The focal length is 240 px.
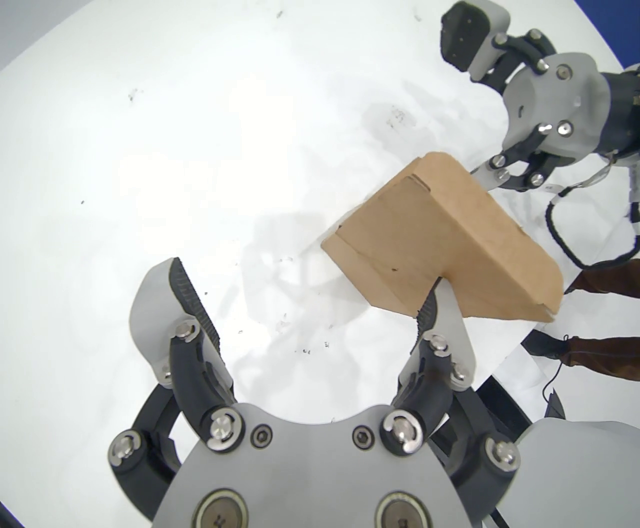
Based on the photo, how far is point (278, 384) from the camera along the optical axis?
227mm

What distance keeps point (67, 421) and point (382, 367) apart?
30.6 centimetres

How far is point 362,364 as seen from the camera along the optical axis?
0.237 meters

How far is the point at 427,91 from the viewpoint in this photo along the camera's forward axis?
255mm

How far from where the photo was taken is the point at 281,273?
0.230 metres

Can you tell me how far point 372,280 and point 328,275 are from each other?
0.055 m

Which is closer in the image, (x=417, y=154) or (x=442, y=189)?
(x=442, y=189)

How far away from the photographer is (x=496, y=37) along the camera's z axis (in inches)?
5.86

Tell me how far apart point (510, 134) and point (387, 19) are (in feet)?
0.688

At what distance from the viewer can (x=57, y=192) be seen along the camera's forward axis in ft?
0.673

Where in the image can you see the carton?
[440, 245]

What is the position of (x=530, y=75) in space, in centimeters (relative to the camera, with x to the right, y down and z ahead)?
(15.6, -13.7, 15.1)

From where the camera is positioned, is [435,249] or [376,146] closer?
[435,249]

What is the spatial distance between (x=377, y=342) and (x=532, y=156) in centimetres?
20.1

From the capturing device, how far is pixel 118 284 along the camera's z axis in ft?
0.694

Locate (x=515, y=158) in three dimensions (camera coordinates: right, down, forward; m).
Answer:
(0.148, -0.079, 0.162)

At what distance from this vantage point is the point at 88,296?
208 millimetres

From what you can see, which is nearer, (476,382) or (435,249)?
(435,249)
